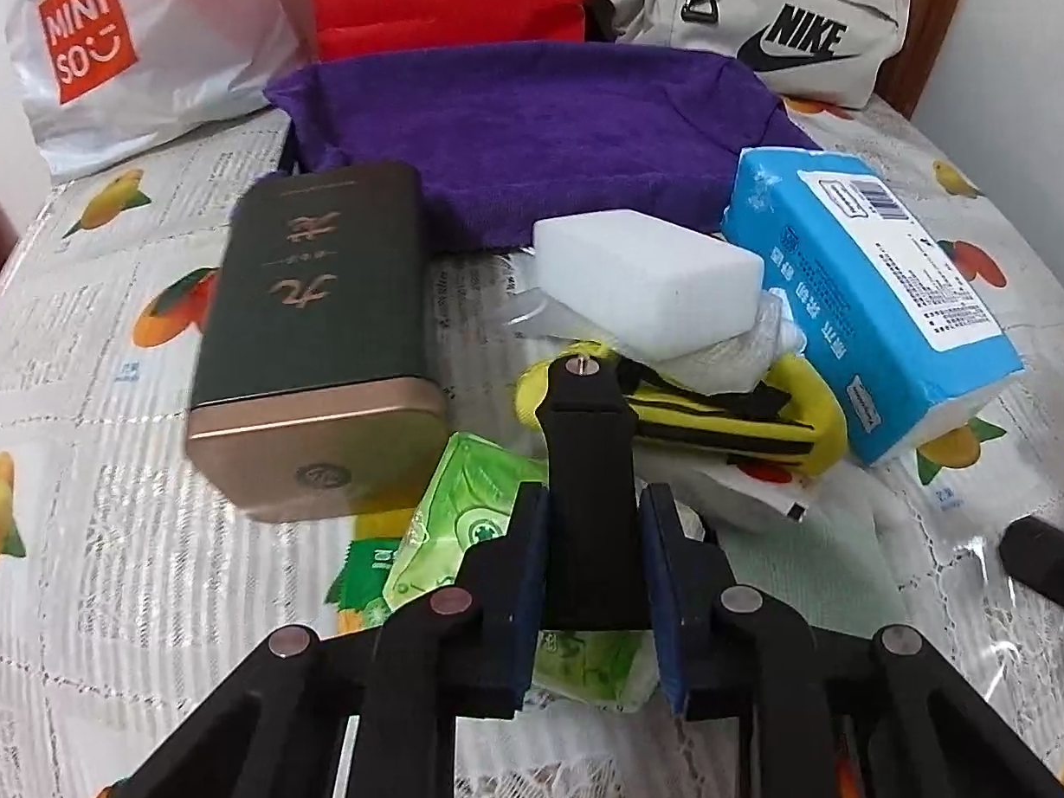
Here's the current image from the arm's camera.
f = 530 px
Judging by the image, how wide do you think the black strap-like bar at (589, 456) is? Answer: Something like 2.0 cm.
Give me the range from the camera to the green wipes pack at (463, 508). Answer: Its depth is about 13.2 cm.
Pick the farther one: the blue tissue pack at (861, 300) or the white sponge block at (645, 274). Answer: The blue tissue pack, it's more distant.
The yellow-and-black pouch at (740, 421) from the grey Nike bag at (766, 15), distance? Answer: Straight line: 41.6 cm.
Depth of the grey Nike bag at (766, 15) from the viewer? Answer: Around 38.0 cm.
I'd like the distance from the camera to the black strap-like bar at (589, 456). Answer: 12.7 cm.
